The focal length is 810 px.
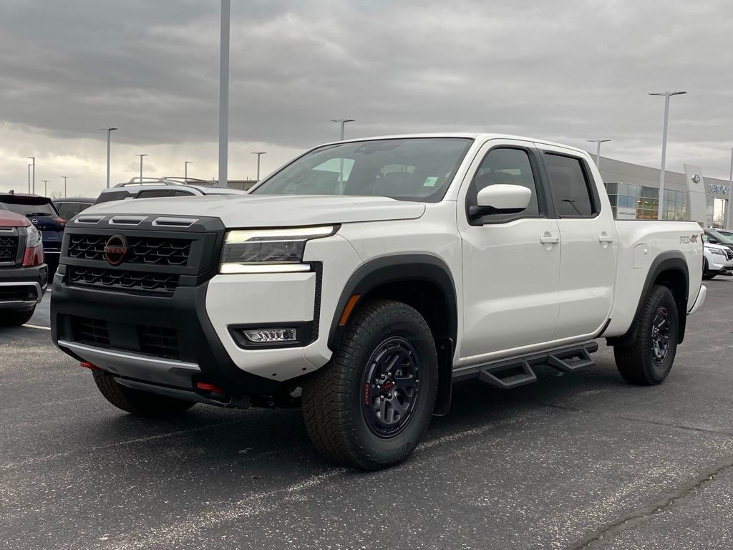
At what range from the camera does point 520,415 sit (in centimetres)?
563

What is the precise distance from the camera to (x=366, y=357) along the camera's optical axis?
160 inches

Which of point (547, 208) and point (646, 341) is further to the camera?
point (646, 341)

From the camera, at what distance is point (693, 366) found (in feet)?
26.0

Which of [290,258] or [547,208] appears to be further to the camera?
[547,208]

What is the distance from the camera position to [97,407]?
18.2 ft

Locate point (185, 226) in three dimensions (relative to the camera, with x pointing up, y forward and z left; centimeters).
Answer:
(23, 383, 86)

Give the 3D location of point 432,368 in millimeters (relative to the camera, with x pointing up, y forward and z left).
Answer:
(-518, 4469, -367)

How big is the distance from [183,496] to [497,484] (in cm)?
155

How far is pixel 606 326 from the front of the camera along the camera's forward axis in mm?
6152

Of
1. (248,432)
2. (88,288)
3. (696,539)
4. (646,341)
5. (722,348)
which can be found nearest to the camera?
(696,539)

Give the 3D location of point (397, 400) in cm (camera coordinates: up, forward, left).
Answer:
(-68, 434, -17)

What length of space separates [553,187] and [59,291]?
3365mm

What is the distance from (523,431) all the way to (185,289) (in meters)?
2.51

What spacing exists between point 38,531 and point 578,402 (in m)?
4.07

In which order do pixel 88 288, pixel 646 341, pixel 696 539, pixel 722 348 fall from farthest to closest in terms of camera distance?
pixel 722 348, pixel 646 341, pixel 88 288, pixel 696 539

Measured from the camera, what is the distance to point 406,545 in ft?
10.9

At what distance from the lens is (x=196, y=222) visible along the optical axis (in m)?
3.81

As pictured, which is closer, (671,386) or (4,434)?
(4,434)

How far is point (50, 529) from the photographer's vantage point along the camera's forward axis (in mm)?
3402

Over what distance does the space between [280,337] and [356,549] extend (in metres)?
1.04

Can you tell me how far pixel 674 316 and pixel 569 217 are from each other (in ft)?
6.33

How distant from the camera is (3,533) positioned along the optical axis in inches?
132
